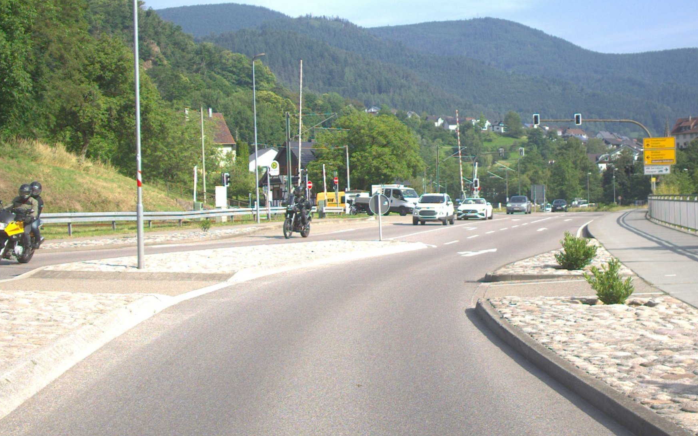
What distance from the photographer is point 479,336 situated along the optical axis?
51.9 ft

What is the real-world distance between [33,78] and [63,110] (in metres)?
2.71

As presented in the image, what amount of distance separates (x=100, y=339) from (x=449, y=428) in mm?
5726

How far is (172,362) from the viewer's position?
41.6ft

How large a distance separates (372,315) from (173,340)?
4.80 m

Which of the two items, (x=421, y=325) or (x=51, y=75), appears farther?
(x=51, y=75)

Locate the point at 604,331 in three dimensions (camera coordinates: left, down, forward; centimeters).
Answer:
(-271, 120, 1451)

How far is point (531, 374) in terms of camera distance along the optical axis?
468 inches

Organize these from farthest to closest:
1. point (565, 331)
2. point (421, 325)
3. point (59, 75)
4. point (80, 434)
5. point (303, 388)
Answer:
point (59, 75) → point (421, 325) → point (565, 331) → point (303, 388) → point (80, 434)

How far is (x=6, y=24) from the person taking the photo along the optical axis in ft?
228

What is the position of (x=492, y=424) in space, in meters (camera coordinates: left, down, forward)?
(-0.95, 1.36, 9.06)

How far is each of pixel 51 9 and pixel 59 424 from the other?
209 ft

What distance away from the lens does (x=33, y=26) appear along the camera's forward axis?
69720mm

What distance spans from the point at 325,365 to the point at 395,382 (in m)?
1.44

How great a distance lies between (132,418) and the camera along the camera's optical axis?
925cm

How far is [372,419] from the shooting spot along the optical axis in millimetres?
9326

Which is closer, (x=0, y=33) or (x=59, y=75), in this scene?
(x=0, y=33)

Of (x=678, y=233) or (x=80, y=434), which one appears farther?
(x=678, y=233)

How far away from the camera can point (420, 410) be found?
9695 mm

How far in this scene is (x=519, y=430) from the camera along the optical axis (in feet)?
28.8

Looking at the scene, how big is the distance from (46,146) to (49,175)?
263 inches

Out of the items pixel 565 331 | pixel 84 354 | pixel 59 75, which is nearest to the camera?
pixel 84 354

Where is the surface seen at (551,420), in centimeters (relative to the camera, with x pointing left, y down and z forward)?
(-136, 135, 920)
